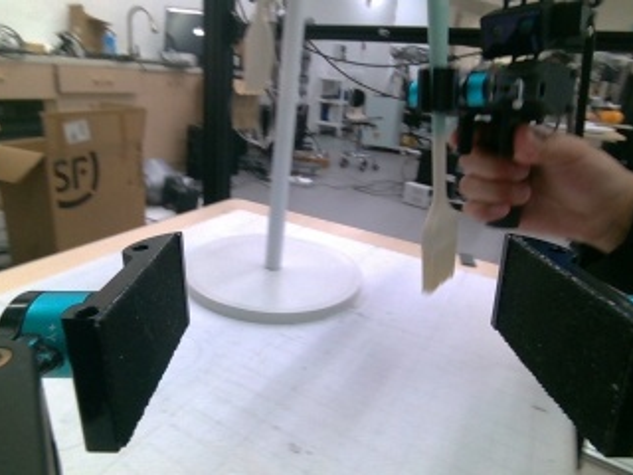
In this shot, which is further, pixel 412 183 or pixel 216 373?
pixel 412 183

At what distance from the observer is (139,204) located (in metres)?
1.983

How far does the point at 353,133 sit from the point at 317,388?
4445mm

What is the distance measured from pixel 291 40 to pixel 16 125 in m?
2.543

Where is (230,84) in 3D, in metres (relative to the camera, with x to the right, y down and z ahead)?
(-0.293, -0.521, 1.444)

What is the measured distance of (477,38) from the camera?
1017 mm

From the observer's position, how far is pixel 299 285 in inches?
18.47

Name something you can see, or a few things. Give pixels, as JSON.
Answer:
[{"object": "spatula", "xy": [440, 224]}]

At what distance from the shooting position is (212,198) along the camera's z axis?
1533 millimetres

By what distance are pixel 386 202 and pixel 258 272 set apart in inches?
106.69

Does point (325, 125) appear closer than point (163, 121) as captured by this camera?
No

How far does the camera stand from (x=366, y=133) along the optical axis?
4.823m

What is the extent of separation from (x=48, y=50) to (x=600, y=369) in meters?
3.282

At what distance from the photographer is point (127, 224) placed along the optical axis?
1.930 m

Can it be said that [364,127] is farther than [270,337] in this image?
Yes

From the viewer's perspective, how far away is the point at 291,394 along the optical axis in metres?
0.326

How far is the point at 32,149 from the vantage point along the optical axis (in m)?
1.544

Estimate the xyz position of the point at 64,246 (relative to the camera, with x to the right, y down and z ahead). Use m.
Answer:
(-0.987, 0.035, 1.632)
